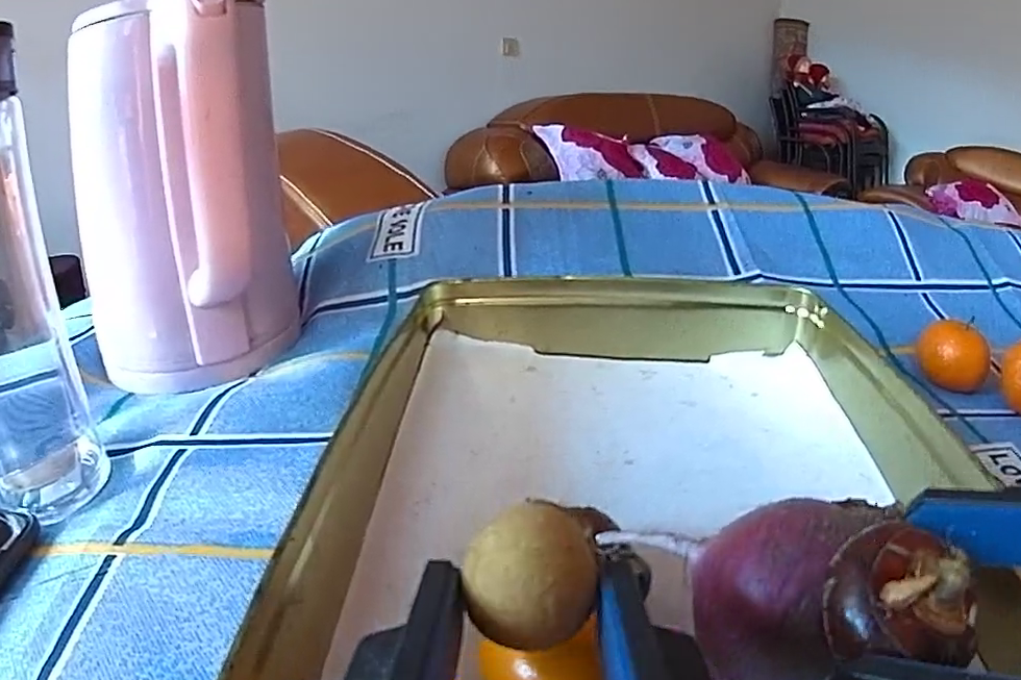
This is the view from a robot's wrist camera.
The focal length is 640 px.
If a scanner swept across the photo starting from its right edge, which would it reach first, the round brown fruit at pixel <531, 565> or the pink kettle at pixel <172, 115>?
the round brown fruit
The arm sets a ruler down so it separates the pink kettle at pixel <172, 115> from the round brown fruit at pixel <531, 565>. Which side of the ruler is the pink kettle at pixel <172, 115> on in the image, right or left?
left
